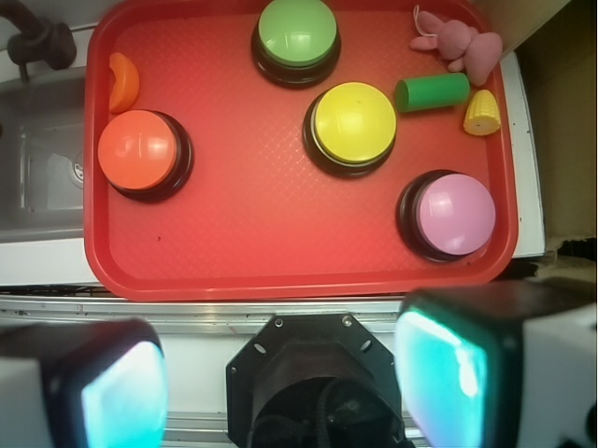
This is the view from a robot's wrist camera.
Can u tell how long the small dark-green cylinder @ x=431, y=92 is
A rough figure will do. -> I make the small dark-green cylinder @ x=431, y=92 about 7 centimetres.
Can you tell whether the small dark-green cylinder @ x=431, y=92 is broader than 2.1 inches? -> No.
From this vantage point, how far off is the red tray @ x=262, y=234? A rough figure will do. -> Roughly 30 centimetres.
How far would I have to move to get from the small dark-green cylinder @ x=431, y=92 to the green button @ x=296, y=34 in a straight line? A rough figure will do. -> Around 14 centimetres, point to point.
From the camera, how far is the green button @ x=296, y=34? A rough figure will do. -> Roughly 28 centimetres.
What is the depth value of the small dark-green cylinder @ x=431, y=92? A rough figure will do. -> 28 centimetres, roughly.
